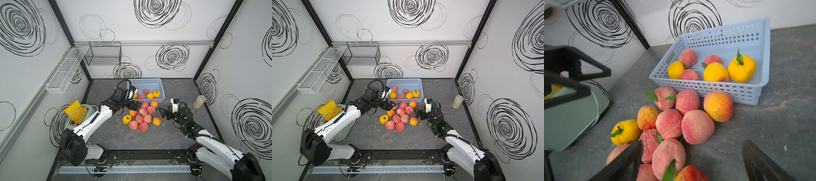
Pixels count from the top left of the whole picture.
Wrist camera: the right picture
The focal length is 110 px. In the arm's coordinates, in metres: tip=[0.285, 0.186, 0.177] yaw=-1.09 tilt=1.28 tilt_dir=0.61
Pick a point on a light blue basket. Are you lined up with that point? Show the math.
Light blue basket: pixel (708, 87)
Going straight down, the gripper lands at: (729, 175)
Error right in the picture: about -0.005 m
Error up in the picture: about 0.157 m
Picture right, in the arm's axes = (cos(yaw), sin(yaw)) = (cos(-1.09), sin(-1.09)) = (0.462, -0.887)
Picture up, in the arm's axes = (-sin(yaw), cos(yaw)) = (0.887, 0.462)
Move = error right * picture right + error up * picture up = -0.005 * (0.462, -0.887) + 0.157 * (0.887, 0.462) = (0.137, 0.077) m
Goal = tip + move = (0.285, 0.186) + (0.137, 0.077) = (0.422, 0.263) m
Length of the move = sqrt(0.137^2 + 0.077^2) = 0.157 m
Lined up (within 0.02 m)? 0.157 >= 0.02, so no
